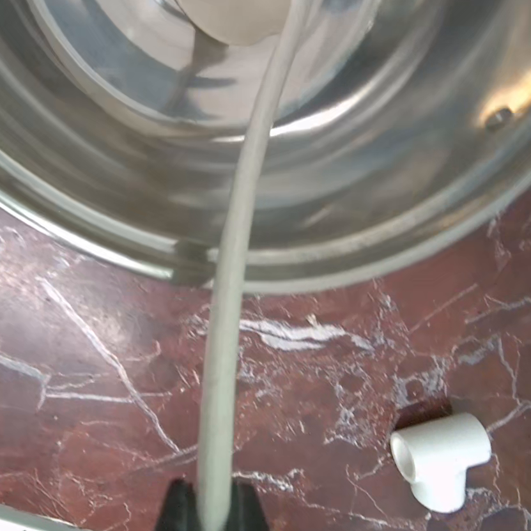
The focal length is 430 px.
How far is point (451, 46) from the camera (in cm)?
18.6
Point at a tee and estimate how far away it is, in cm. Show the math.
Pixel: (442, 464)
Endpoints: (403, 477), (492, 452)
Size in pixels = √((492 − 403)² + (477 − 452)²) = 92 px
Real size ≈ 6.7 cm
Distance from the camera = focal length × real size ÷ size in pixels = 430 × 6.7 ÷ 92 = 31.3 cm
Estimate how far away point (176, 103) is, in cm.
22.3
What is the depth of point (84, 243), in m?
0.115
